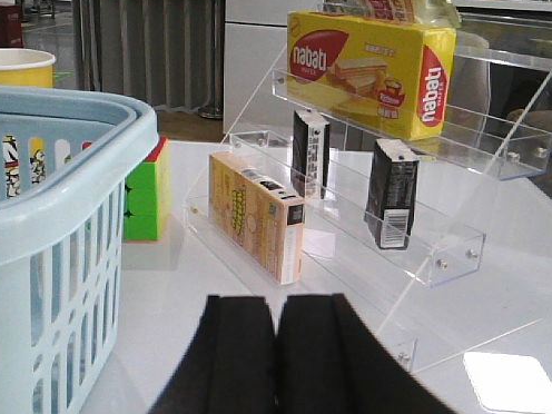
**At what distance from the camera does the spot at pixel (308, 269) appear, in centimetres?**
53.7 centimetres.

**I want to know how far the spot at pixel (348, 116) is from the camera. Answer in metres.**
0.521 metres.

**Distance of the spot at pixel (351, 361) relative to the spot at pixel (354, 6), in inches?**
20.3 inches.

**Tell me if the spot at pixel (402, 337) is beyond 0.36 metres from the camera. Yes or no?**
Yes.

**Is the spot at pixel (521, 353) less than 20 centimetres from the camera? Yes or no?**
No.

